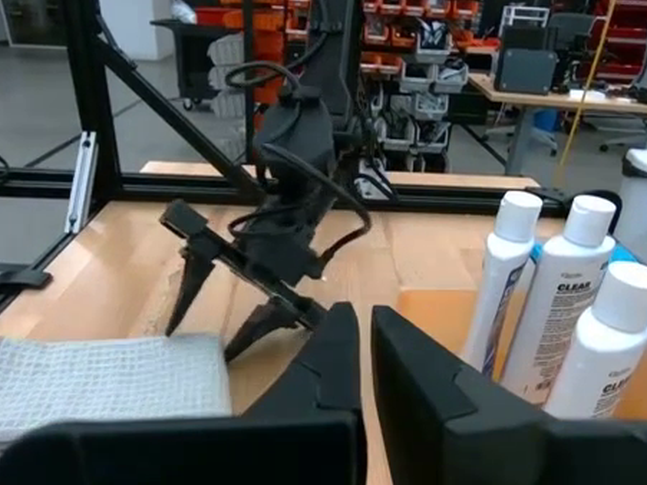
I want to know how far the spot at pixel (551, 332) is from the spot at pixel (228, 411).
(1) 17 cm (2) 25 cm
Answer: 2
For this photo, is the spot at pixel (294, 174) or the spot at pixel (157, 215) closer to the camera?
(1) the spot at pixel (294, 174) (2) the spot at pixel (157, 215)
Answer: 1
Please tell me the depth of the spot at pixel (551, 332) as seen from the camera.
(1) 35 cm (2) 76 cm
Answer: 1
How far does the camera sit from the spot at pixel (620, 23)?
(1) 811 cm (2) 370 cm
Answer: 2
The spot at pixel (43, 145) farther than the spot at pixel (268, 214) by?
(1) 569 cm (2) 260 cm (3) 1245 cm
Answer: 2
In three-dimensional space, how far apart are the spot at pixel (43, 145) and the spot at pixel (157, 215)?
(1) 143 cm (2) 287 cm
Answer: 2
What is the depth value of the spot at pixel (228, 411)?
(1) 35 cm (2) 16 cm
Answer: 1
